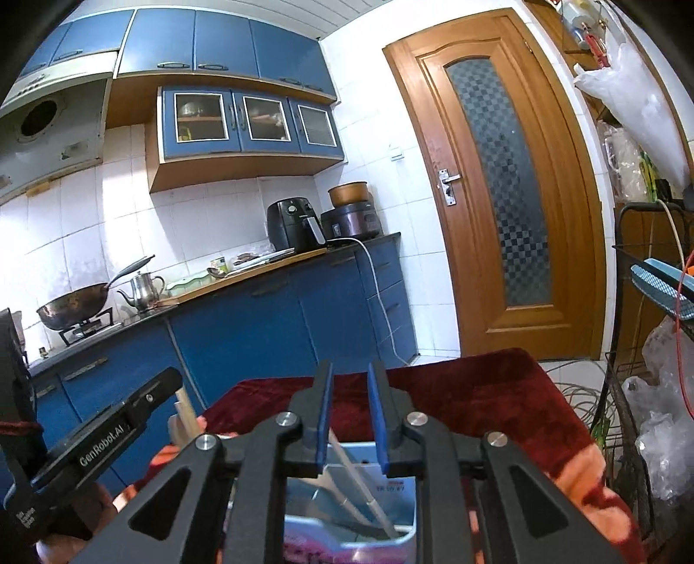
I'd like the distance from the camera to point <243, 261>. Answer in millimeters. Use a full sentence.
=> The distance from the camera to point <243, 261> is 1044 mm.
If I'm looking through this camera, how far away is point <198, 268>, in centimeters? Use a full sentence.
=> Point <198, 268> lies at roughly 111.5 cm from the camera.
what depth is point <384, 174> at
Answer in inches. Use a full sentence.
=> Seen from the camera, point <384, 174> lies at a depth of 54.6 in.
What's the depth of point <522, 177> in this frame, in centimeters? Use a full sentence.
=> Point <522, 177> has a depth from the camera of 92.2 cm.
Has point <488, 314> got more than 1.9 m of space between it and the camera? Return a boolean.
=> false
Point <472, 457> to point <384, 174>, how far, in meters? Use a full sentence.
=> Point <472, 457> and point <384, 174> are 1.543 m apart.
